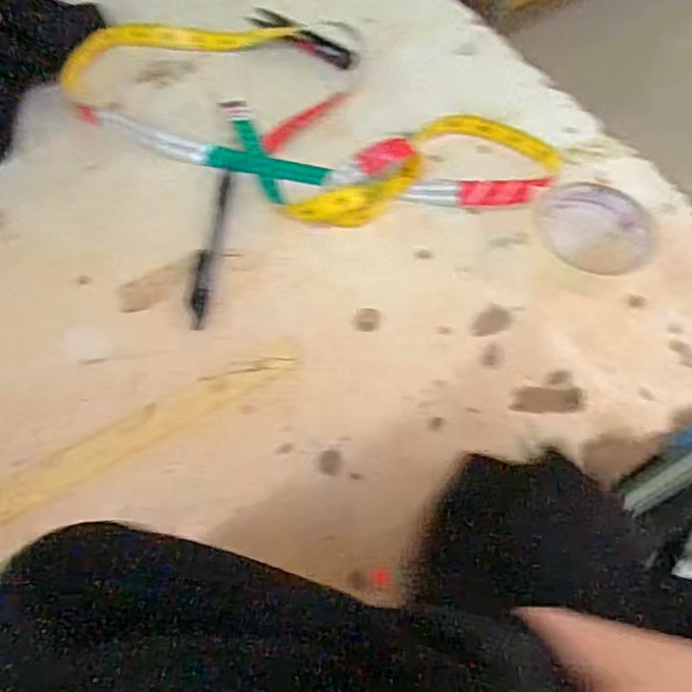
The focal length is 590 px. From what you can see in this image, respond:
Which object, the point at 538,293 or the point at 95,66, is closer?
the point at 538,293

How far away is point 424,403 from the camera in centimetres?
37.7

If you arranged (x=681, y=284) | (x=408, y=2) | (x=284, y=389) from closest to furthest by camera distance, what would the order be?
(x=284, y=389)
(x=681, y=284)
(x=408, y=2)

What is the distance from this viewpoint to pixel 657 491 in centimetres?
37.7

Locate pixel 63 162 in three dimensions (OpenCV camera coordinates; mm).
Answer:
(-218, -142, 455)

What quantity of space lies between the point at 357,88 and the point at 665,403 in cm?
34.7

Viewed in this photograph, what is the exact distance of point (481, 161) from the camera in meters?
0.47

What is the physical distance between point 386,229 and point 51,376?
0.810 ft

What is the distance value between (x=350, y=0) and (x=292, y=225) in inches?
10.48

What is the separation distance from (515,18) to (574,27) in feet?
0.54

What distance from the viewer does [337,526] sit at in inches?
13.30

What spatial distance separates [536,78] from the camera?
1.705 feet

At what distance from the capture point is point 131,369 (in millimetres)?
380

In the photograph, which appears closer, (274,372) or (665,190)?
(274,372)

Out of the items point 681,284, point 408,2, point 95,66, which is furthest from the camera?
point 408,2

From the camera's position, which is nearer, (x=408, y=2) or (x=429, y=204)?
(x=429, y=204)

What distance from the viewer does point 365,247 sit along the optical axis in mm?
426

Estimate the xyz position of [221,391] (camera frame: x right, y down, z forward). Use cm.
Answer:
(-7.8, 2.8, 37.2)

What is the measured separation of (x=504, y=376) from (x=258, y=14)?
411 millimetres

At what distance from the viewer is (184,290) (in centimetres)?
40.4

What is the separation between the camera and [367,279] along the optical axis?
1.364ft

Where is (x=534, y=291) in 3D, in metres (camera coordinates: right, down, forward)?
(0.131, -0.038, 0.412)

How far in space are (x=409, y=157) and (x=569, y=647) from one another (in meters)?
0.34
